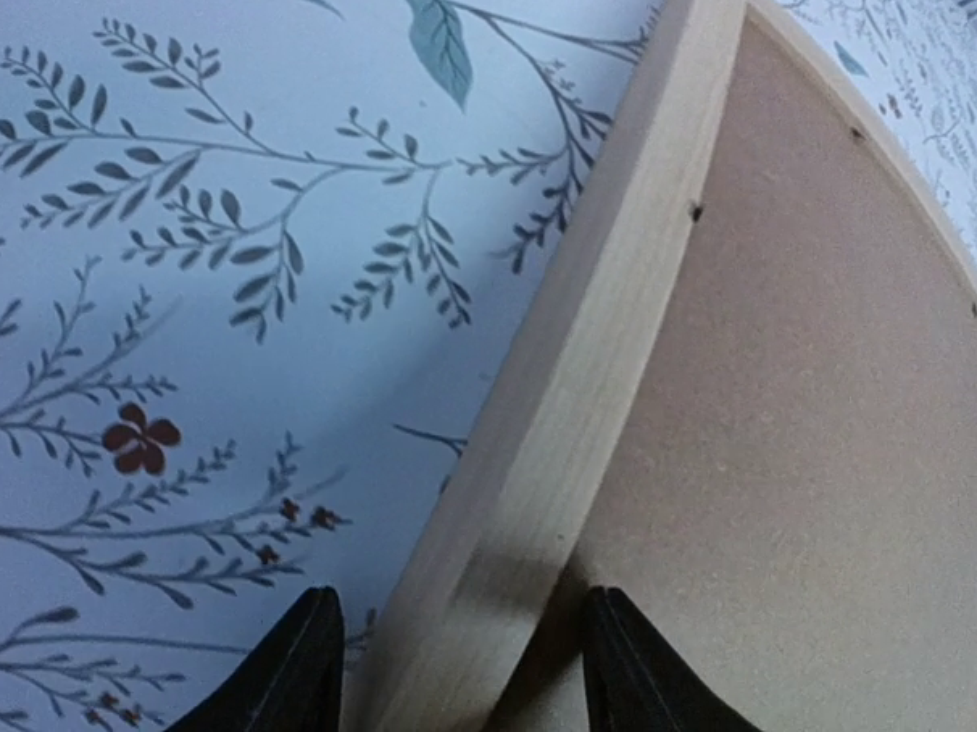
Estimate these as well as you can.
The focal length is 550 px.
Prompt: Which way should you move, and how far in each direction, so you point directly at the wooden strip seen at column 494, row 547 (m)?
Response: 0.005 to the right; 0.017 up

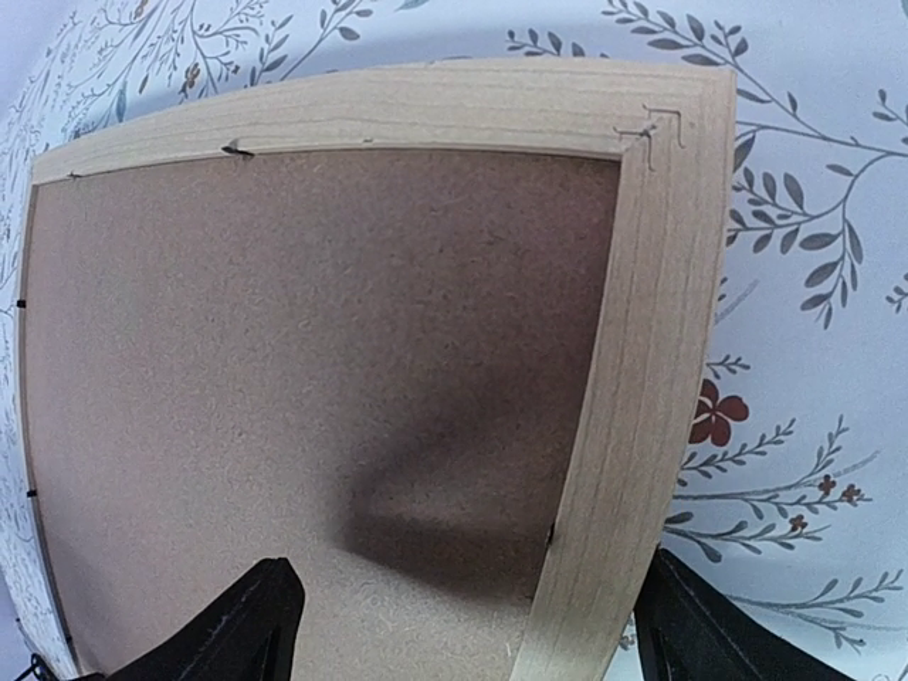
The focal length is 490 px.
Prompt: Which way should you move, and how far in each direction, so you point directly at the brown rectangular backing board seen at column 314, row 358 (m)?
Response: 0.035 to the left; 0.035 up

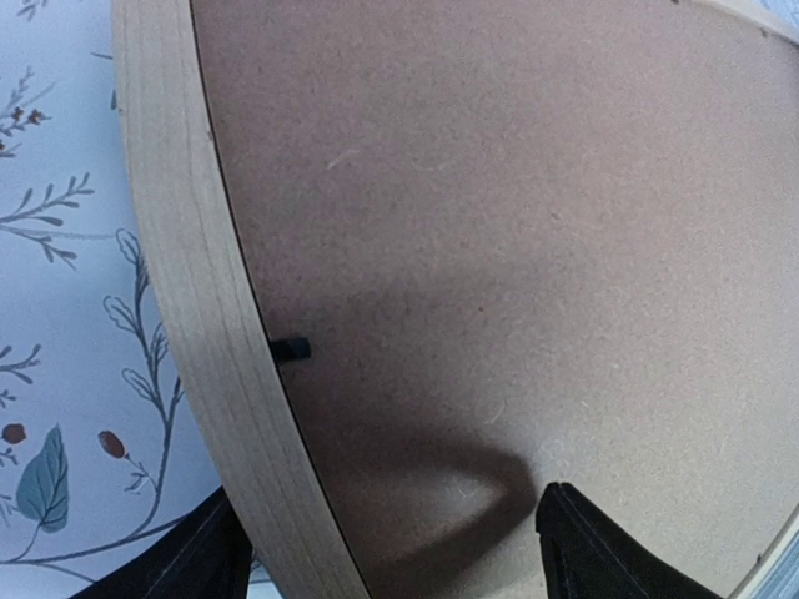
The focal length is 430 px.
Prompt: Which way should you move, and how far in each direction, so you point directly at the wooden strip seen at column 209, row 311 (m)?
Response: 0.034 to the left; 0.054 up

